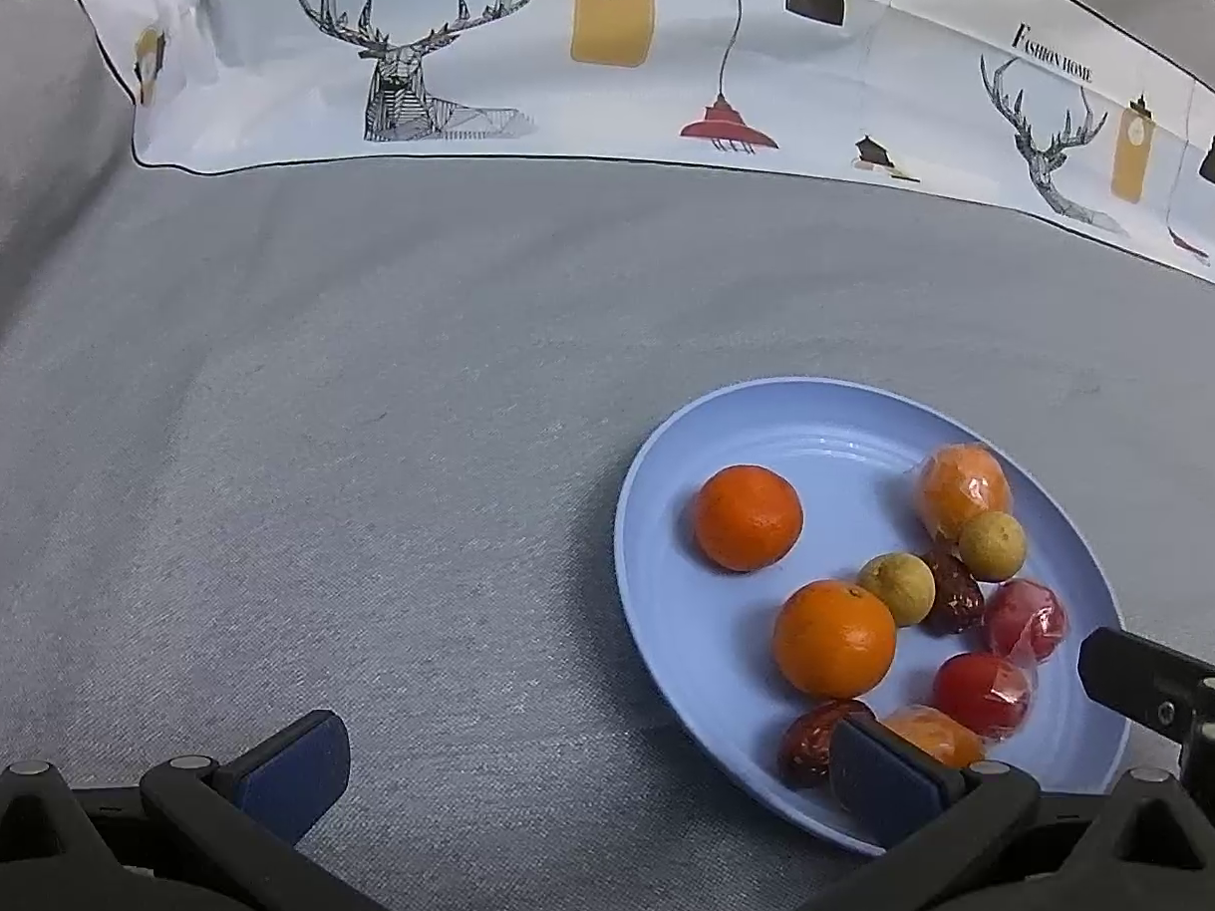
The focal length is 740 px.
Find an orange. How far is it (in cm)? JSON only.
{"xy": [834, 640], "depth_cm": 20.5}
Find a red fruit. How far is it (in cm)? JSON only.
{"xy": [978, 690], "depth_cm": 20.6}
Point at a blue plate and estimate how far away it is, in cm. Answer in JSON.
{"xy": [845, 443], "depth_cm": 29.5}
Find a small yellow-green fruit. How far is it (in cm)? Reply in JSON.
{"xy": [895, 577], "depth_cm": 23.3}
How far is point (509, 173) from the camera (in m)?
0.428
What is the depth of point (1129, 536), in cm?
29.9
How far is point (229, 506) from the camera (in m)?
0.233
